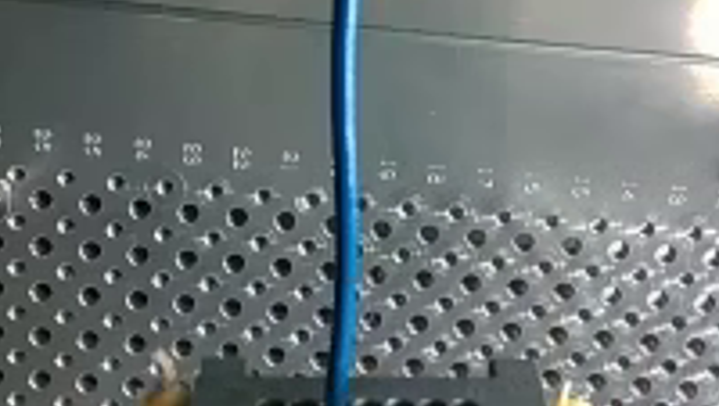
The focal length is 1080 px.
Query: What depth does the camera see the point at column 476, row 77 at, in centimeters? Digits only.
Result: 43.5
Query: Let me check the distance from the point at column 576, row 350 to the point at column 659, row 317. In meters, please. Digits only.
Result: 0.037
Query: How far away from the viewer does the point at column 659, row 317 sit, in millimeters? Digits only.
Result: 460
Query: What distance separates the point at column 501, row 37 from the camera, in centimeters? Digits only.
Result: 43.1
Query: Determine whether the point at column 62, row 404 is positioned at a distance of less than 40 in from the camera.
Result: Yes.
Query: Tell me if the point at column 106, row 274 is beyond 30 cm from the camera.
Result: Yes.
